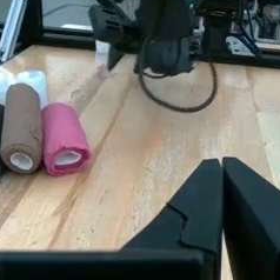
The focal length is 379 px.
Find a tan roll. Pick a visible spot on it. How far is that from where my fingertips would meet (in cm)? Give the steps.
Where the fingertips would meet: at (218, 170), depth ≈ 10.9 cm
Tan roll: at (21, 127), depth ≈ 36.9 cm
Ahead = object depth − fingertip depth = 36.9 − 10.9 = 26.0 cm
Right of the fingertips ≈ -16.8 cm
Down from the fingertips ≈ 0.2 cm
Straight-line distance = √(ahead² + right² + down²) = √(26.0² + (-16.8)² + 0.2²) = 31.0 cm
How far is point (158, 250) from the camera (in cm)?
5.7
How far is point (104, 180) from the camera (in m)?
0.37
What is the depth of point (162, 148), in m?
0.44
